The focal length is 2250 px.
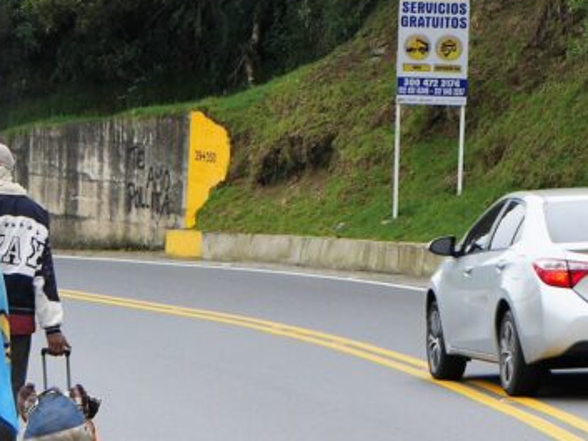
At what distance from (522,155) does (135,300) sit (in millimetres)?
11067

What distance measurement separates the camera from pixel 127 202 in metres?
47.3

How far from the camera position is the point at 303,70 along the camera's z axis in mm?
48450

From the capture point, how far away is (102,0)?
50.5 metres

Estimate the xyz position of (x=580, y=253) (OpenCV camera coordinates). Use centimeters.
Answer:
(208, 24, 1629)

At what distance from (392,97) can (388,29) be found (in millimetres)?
3120

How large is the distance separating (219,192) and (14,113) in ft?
47.1

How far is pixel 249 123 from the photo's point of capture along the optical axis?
46.9 metres

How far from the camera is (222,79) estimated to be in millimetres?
54421

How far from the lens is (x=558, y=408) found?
16.0 meters

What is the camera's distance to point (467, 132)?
42.3m

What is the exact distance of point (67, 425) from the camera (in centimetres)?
1141

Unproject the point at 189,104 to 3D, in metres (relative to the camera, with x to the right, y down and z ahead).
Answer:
(-2.29, -2.55, 49.08)

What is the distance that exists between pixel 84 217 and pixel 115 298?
57.2 feet

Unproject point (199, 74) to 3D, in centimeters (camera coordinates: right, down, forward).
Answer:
(-234, -361, 5536)

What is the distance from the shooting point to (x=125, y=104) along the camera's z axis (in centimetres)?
5577
